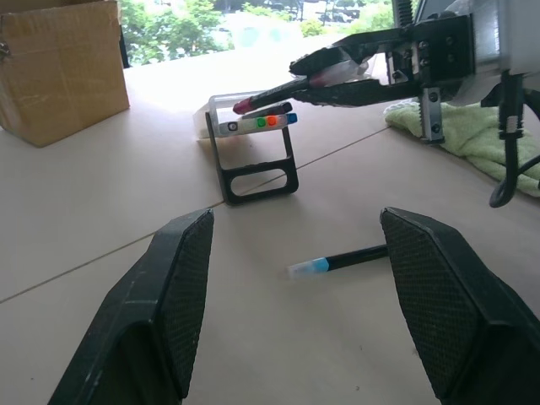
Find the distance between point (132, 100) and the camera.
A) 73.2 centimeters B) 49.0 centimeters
B) 49.0 centimeters
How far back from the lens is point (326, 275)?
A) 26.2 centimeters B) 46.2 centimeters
A) 26.2 centimeters
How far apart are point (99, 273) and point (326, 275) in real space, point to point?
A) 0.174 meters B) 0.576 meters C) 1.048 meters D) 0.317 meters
A) 0.174 meters
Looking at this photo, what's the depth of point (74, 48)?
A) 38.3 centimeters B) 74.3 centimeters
A) 38.3 centimeters
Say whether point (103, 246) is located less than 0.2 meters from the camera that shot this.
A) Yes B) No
B) No
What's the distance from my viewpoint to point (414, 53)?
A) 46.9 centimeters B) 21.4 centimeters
B) 21.4 centimeters
